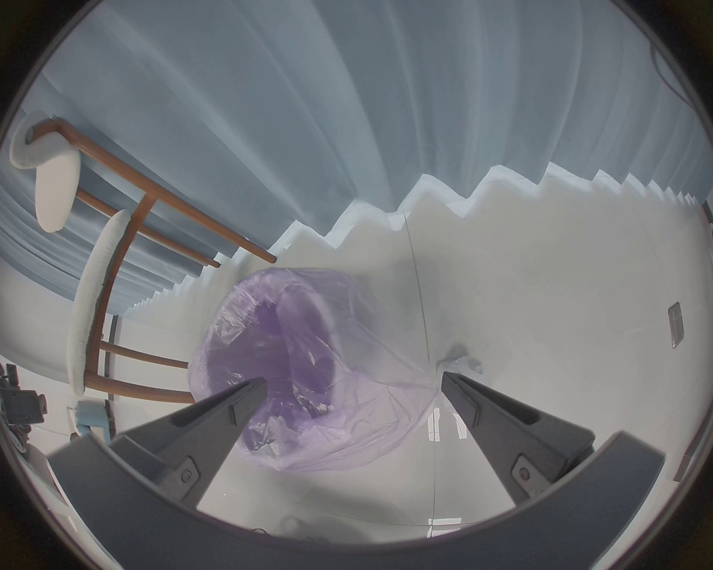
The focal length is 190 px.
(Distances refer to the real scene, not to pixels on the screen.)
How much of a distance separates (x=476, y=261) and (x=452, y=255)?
5.3 centimetres

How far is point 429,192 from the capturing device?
46.9cm

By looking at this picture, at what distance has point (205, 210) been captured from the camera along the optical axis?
368 mm

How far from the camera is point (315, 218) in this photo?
43.8cm

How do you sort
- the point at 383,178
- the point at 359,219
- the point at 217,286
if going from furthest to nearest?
the point at 217,286 → the point at 359,219 → the point at 383,178

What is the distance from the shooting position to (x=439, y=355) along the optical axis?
34.4cm

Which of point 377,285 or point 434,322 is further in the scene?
point 377,285

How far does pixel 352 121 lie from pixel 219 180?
0.334 m

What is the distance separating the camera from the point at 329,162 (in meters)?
0.382

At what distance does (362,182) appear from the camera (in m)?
0.399

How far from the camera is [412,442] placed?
302mm

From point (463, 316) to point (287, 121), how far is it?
49.9 centimetres

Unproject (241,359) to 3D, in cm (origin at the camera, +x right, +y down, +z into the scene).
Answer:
(-17.0, 11.1, 25.0)

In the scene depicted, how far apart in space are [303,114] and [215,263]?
26.72 inches

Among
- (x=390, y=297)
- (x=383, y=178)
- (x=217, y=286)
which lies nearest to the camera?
(x=383, y=178)

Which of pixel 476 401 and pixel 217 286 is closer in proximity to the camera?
pixel 476 401

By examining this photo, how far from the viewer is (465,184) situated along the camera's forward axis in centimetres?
35.7

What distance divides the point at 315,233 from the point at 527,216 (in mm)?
577

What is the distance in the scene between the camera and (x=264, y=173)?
0.987 feet

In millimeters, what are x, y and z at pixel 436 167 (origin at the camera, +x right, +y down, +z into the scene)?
(194, -283, 397)

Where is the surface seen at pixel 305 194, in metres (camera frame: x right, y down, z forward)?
(-0.108, -0.196, 0.383)

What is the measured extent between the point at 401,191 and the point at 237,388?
460 millimetres

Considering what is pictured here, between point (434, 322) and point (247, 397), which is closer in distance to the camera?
point (247, 397)
